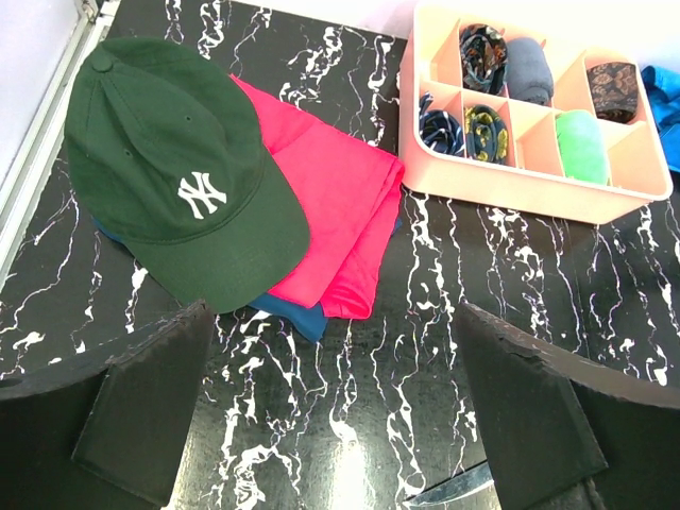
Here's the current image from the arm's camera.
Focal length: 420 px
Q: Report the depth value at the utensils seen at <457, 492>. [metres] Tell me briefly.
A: Somewhere near 0.370 m.
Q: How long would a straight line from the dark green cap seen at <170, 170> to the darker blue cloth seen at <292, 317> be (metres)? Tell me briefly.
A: Just about 0.163 m.
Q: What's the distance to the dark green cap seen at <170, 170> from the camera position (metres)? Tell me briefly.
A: It's 0.335 m away.
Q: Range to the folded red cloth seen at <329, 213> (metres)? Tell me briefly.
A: The depth is 0.420 m.
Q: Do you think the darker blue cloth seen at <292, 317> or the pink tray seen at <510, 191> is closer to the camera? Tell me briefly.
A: The darker blue cloth sits closer.
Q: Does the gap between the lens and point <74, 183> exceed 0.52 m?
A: nope
